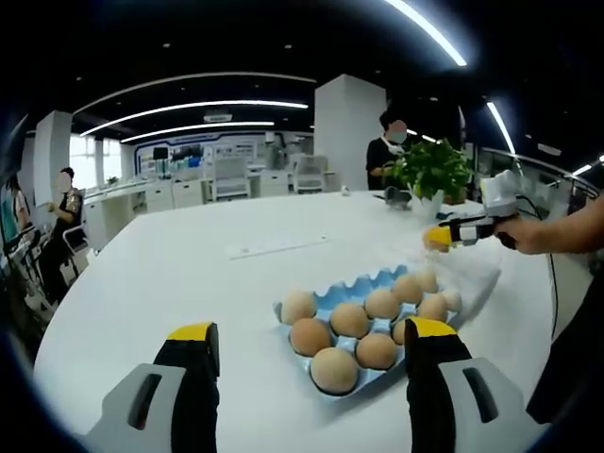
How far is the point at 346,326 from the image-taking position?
0.182 metres

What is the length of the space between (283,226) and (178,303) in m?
0.391

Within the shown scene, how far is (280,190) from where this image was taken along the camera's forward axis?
2.655 m

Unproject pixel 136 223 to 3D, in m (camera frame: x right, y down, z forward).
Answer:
(-0.749, -0.029, 0.635)

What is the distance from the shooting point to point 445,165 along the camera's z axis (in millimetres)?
584

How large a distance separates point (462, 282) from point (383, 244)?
8.86 inches

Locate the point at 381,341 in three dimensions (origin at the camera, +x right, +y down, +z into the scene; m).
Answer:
(0.069, 0.104, 0.159)

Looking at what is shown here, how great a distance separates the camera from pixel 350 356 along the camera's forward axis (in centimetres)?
14.9

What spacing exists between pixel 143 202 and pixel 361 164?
4.264 meters

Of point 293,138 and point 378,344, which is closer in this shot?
point 378,344

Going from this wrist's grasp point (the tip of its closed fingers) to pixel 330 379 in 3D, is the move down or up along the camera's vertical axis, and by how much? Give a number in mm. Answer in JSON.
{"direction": "down", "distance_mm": 71}

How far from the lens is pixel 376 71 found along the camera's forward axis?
249.0 cm

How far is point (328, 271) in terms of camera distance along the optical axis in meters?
0.367

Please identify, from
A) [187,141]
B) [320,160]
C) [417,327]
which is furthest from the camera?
[187,141]

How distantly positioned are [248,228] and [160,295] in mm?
350

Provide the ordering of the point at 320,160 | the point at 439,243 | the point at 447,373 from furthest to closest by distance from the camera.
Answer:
the point at 320,160, the point at 439,243, the point at 447,373

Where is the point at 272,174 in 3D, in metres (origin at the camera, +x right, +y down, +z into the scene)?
(-0.481, -0.746, 2.590)

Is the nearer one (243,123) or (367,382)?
(367,382)

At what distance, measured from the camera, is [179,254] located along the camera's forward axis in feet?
1.336

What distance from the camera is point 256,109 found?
16.671 ft

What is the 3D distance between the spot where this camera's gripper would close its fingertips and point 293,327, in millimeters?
74

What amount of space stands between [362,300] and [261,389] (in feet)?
0.513

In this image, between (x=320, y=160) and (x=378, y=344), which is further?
(x=320, y=160)

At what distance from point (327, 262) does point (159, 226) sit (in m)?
0.630

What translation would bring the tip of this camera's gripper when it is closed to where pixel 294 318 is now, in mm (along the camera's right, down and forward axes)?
(-12, 47, 81)

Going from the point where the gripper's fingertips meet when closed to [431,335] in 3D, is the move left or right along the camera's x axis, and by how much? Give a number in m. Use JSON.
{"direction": "right", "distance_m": 0.066}

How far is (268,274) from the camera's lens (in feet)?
1.163
